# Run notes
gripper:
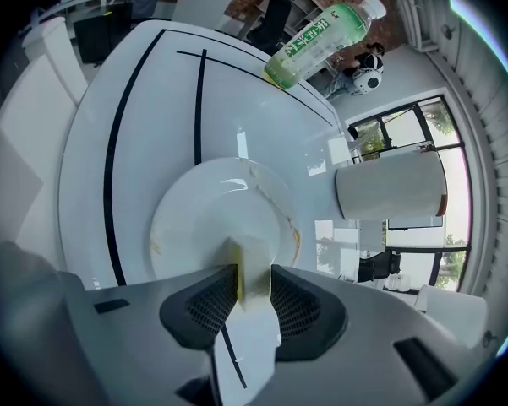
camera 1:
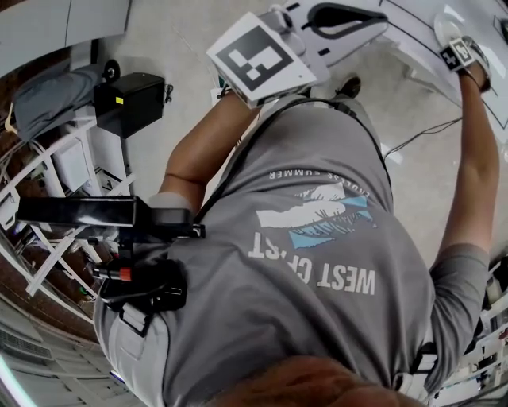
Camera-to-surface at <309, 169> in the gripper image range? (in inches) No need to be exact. I'd say 7 in.
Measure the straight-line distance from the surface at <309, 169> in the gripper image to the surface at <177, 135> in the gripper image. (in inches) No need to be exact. Roughly 7 in.
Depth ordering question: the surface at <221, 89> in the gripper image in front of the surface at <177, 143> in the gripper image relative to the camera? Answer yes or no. no
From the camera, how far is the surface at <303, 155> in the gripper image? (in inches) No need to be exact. 7 in, roughly.
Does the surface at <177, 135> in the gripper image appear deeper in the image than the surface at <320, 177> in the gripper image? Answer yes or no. no
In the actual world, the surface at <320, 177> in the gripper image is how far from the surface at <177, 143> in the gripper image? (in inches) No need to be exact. Roughly 8 in.
